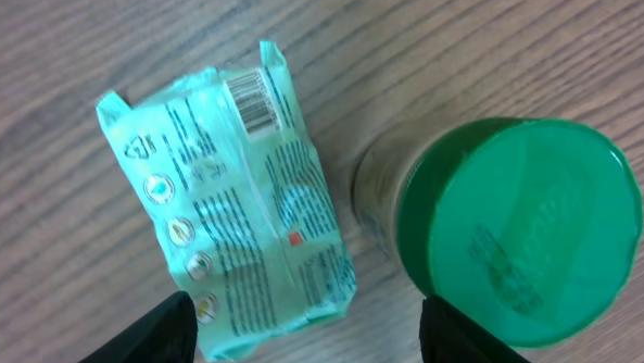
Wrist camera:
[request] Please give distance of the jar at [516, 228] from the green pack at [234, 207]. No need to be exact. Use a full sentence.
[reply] The jar at [516, 228] and the green pack at [234, 207] sit about 10 centimetres from each other.
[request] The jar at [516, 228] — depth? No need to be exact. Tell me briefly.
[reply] The depth of the jar at [516, 228] is 10 centimetres.
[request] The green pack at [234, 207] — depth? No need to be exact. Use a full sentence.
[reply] Relative to the camera, the green pack at [234, 207] sits at a depth of 14 centimetres.
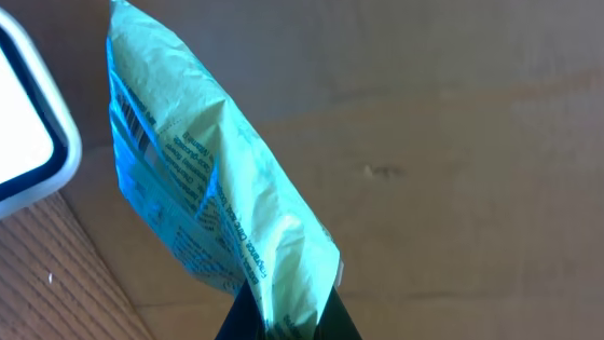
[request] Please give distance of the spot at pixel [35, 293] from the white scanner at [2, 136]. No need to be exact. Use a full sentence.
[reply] The spot at pixel [35, 293] and the white scanner at [2, 136] sit about 13 centimetres from each other.
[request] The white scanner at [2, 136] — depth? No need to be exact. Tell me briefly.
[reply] The depth of the white scanner at [2, 136] is 14 centimetres.
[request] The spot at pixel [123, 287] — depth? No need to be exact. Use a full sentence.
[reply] Relative to the camera, the spot at pixel [123, 287] sits at a depth of 29 centimetres.
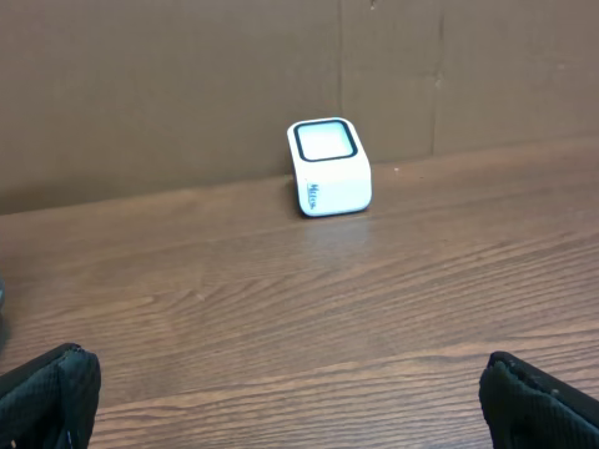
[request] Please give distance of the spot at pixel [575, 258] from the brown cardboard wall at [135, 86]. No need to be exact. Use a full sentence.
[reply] The spot at pixel [575, 258] and the brown cardboard wall at [135, 86] sit about 57 centimetres from each other.
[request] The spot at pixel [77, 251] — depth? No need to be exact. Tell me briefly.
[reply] The depth of the spot at pixel [77, 251] is 48 centimetres.
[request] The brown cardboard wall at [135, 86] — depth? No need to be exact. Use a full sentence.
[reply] Relative to the camera, the brown cardboard wall at [135, 86] sits at a depth of 56 centimetres.
